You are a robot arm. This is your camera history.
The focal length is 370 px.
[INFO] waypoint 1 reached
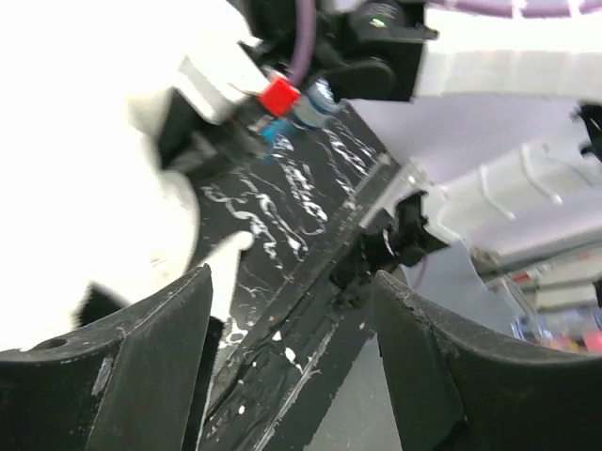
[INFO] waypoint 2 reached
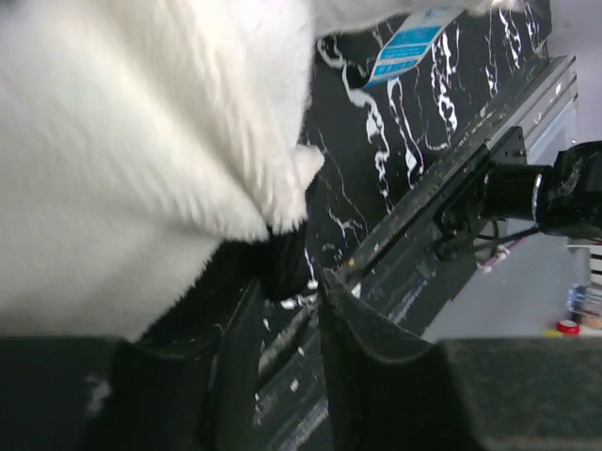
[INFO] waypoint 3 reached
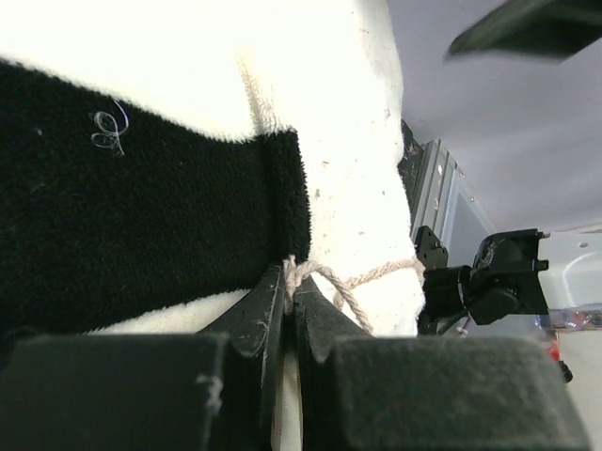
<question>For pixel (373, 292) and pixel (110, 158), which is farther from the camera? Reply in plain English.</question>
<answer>Between pixel (373, 292) and pixel (110, 158), the one lying at greater depth is pixel (373, 292).</answer>
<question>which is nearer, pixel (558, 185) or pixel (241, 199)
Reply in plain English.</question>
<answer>Of pixel (558, 185) and pixel (241, 199), the one in front from the camera's view is pixel (241, 199).</answer>
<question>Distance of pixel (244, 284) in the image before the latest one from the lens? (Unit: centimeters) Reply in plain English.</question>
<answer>The camera depth at pixel (244, 284) in the image before the latest one is 11.9 centimetres.</answer>
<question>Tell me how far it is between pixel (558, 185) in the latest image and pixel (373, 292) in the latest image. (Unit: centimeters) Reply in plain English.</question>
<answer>The straight-line distance between pixel (558, 185) in the latest image and pixel (373, 292) in the latest image is 61.3 centimetres.</answer>
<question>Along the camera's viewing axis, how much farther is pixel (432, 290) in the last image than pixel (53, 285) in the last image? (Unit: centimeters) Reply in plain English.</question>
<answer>The difference in camera distance, pixel (432, 290) in the last image minus pixel (53, 285) in the last image, is 34.9 centimetres.</answer>
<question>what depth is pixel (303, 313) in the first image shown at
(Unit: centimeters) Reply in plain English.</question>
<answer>Along the camera's viewing axis, pixel (303, 313) in the first image shown is 50.3 centimetres out.</answer>
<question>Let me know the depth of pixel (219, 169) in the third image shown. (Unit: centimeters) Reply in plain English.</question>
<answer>The distance between the lens and pixel (219, 169) in the third image shown is 14.2 centimetres.</answer>
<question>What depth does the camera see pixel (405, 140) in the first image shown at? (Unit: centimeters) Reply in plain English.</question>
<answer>The depth of pixel (405, 140) in the first image shown is 77.7 centimetres.</answer>
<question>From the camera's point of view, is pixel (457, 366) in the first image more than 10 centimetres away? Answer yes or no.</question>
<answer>no</answer>
